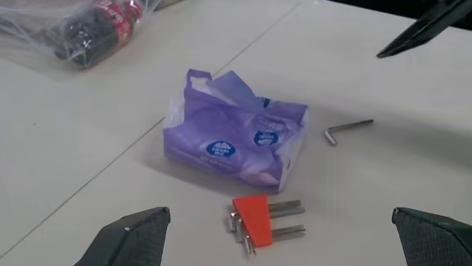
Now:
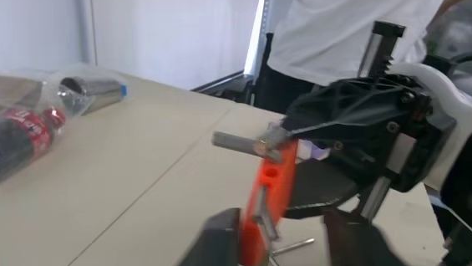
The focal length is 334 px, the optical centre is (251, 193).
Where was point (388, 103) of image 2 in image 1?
moved
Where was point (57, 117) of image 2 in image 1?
[135, 8]
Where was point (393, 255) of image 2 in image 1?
on the gripper
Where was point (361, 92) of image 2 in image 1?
moved
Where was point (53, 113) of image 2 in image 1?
[131, 4]
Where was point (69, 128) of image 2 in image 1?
[146, 22]
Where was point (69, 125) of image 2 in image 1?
[145, 19]
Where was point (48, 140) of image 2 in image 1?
[129, 29]
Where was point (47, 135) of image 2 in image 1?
[127, 24]
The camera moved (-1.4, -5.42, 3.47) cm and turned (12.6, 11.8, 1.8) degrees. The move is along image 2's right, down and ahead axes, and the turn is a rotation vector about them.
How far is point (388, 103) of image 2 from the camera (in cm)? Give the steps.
In image 1: it moved, so can't triangulate
Depth ≈ 14.1 cm
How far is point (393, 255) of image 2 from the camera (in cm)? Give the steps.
In image 1: it moves with the camera, so can't triangulate
Depth ≈ 7.5 cm
